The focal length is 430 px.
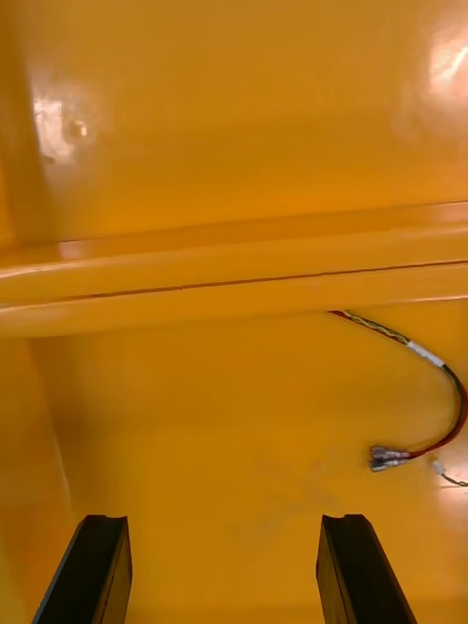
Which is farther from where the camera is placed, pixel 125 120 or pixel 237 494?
pixel 237 494

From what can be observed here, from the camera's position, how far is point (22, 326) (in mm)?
179

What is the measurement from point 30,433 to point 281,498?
15.9 cm

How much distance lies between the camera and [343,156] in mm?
219

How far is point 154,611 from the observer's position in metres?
0.299

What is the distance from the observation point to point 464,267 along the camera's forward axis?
169mm

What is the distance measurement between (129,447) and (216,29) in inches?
9.28

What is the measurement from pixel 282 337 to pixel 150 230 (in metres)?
0.094

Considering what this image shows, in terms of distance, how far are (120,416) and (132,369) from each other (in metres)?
0.033

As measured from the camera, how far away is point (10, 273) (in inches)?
6.82

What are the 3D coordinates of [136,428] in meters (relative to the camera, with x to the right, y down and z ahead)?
(-0.060, 0.072, 0.262)

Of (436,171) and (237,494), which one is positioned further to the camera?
(237,494)

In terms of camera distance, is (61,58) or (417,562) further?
(417,562)

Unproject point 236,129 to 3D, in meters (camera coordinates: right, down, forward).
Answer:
(0.001, -0.092, 0.217)

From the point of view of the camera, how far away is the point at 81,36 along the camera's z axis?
20.8 cm

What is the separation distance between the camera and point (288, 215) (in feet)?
0.746

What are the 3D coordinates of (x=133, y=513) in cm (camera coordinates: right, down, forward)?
(-6.7, 13.3, 27.7)

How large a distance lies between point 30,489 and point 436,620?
0.943ft

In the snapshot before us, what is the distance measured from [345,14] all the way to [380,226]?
10.8 centimetres

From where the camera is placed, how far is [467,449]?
0.259 meters

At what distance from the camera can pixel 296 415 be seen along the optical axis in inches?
10.09
